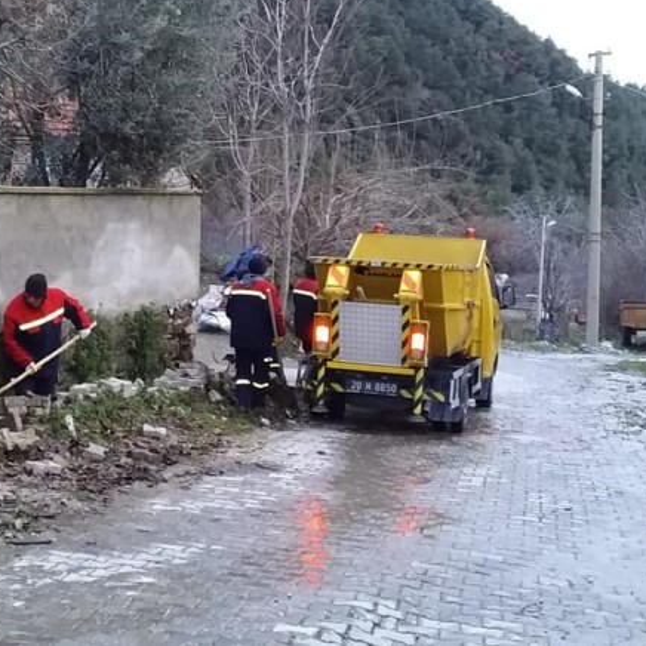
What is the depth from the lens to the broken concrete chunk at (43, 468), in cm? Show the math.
Edges: (24, 468), (63, 466)
Actual size across the line of sight: about 30.5 cm
Size in the image = sqrt((63 - 24)^2 + (468 - 466)^2) = 39 px
Focal length: about 1120 px
Distance = focal length * actual size / size in the image = 1120 * 30.5 / 39 = 875.9 cm
